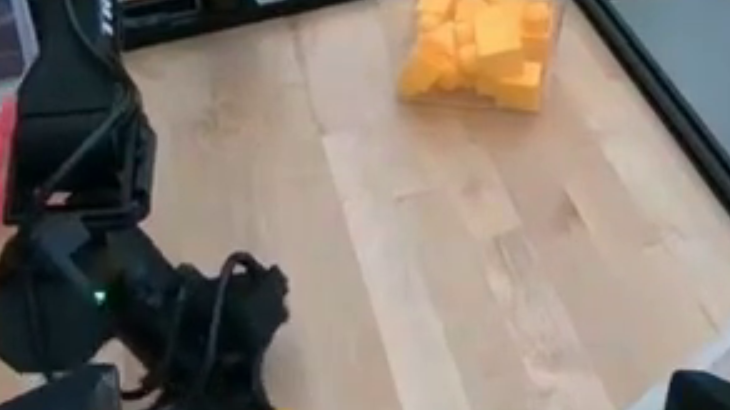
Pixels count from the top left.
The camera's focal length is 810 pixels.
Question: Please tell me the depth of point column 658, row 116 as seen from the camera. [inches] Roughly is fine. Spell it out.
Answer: Thirty inches.

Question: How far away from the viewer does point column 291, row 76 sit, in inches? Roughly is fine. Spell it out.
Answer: Thirty-three inches.

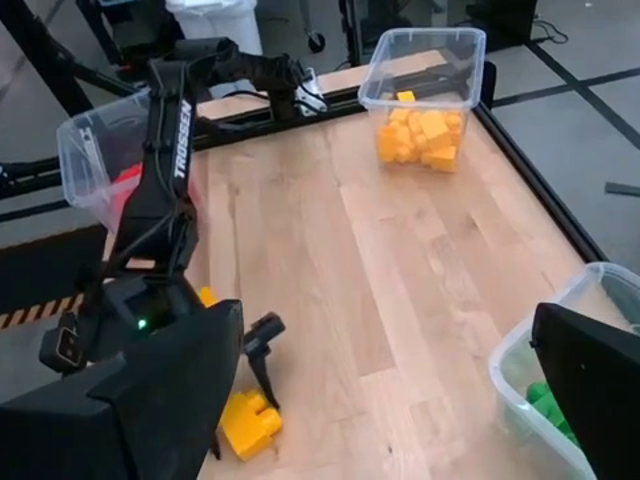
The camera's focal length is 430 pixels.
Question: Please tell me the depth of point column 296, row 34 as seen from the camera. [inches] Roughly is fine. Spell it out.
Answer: One hundred twenty-two inches.

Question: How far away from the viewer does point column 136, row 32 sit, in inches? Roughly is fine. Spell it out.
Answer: One hundred eight inches.

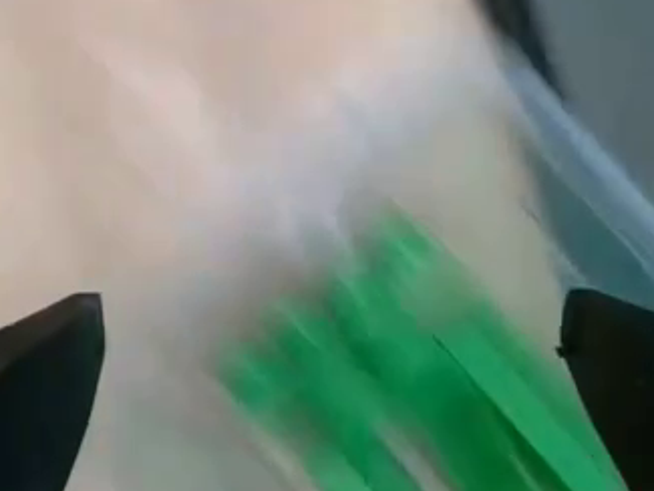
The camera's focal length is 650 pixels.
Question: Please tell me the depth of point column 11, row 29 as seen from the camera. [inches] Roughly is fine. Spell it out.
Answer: Thirteen inches.

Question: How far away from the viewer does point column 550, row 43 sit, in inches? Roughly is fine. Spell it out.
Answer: Fourteen inches.

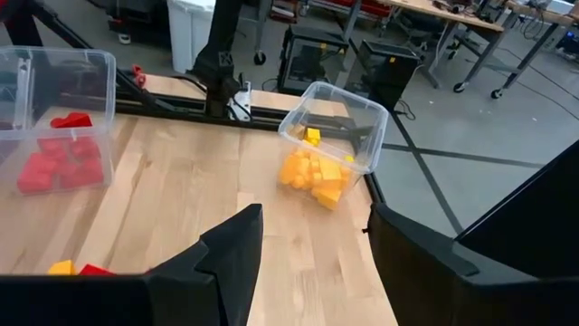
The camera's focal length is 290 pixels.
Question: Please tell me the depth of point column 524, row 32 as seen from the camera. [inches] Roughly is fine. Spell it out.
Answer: One hundred thirty-four inches.

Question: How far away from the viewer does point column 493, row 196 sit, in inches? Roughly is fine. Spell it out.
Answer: Eighty-six inches.

